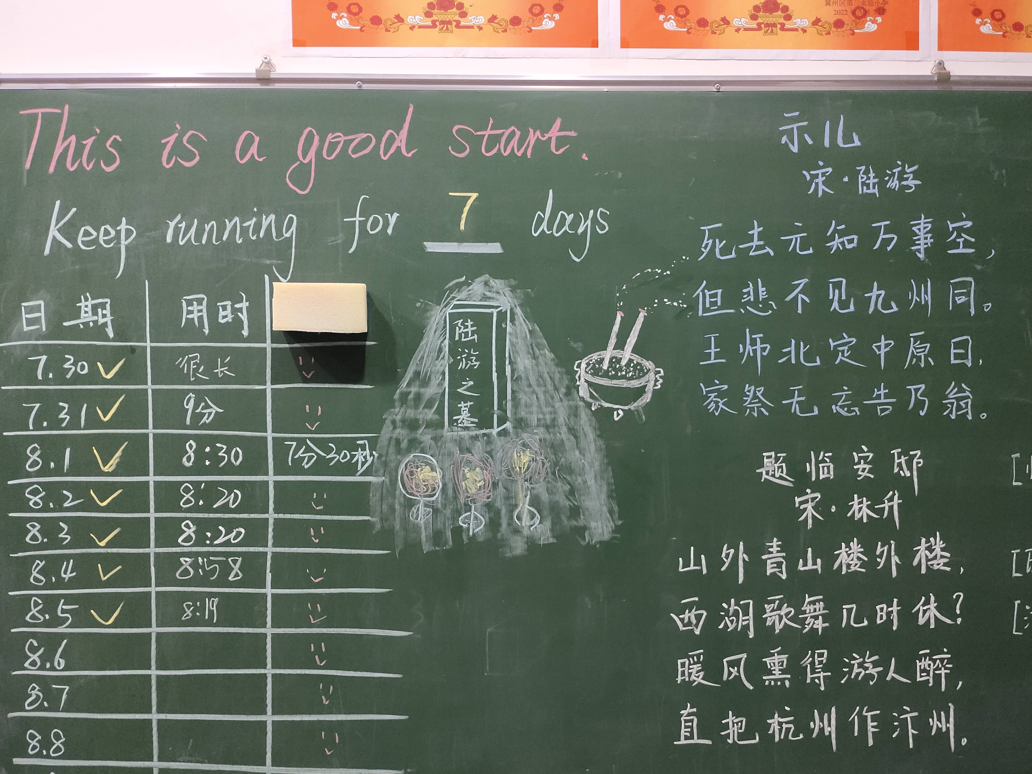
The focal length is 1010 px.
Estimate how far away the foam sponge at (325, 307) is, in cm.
92.2
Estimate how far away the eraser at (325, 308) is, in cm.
92.2
